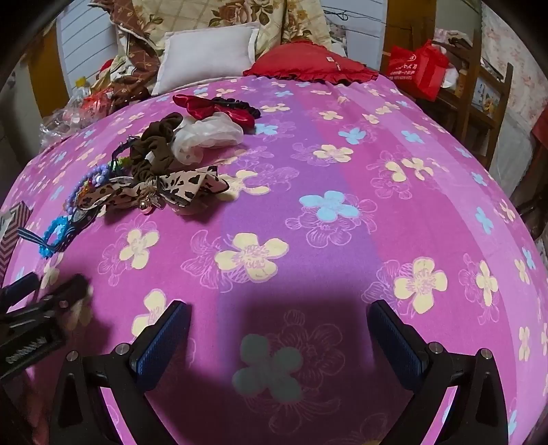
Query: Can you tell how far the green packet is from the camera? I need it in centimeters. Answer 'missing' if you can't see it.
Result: missing
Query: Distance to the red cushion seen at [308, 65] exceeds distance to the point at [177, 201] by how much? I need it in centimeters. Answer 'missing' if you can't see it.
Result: 29.0
